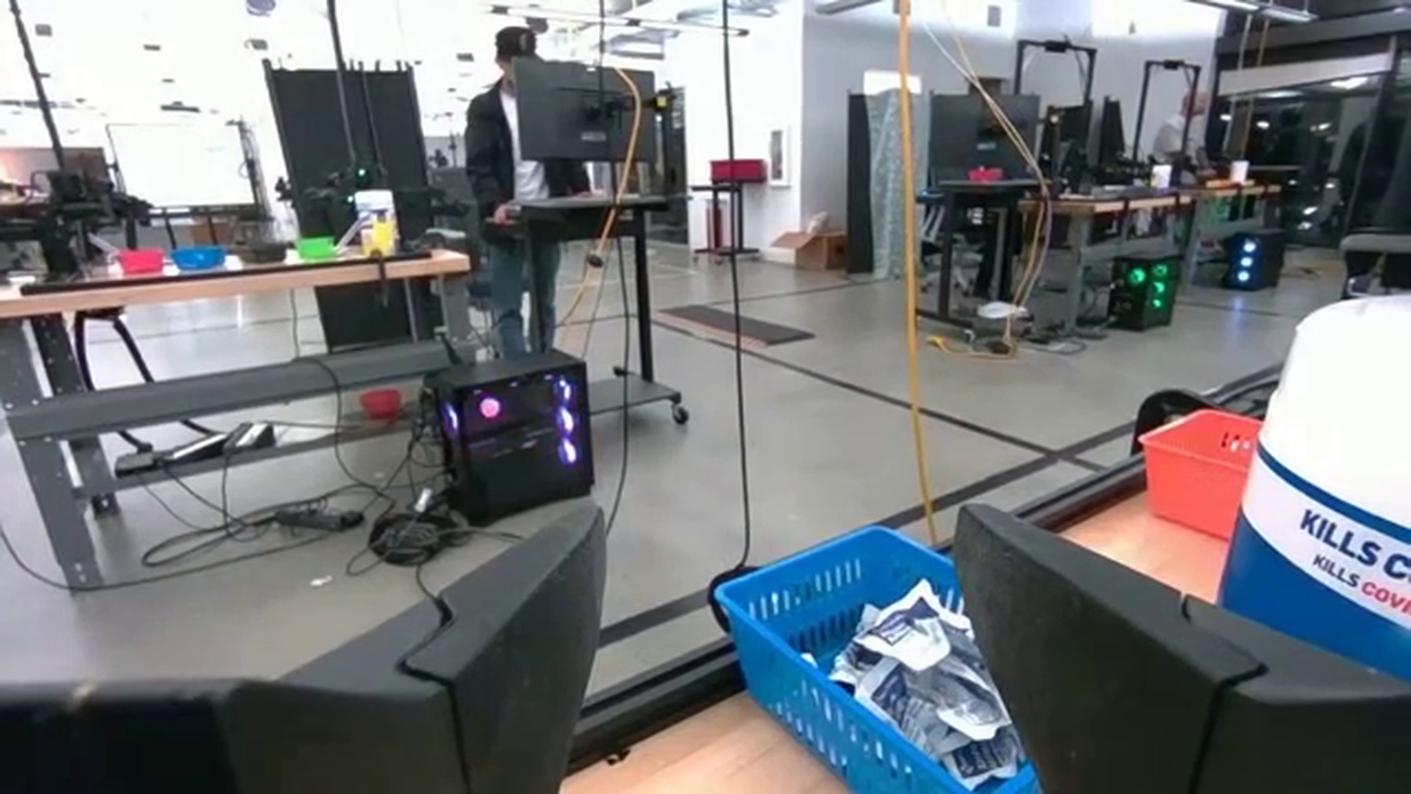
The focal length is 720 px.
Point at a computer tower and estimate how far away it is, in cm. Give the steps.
Position in the image: (512, 400)
Endpoints: (502, 359), (531, 507)
Size in pixels = √((531 − 502)² + (507 − 359)²) = 151 px
Actual size ≈ 47.1 cm
Depth = focal length × actual size ÷ size in pixels = 720 × 47.1 ÷ 151 = 224.6 cm
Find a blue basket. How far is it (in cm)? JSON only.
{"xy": [796, 603], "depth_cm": 35.2}
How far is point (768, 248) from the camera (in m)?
5.469
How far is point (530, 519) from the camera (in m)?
2.164
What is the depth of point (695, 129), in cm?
512.1
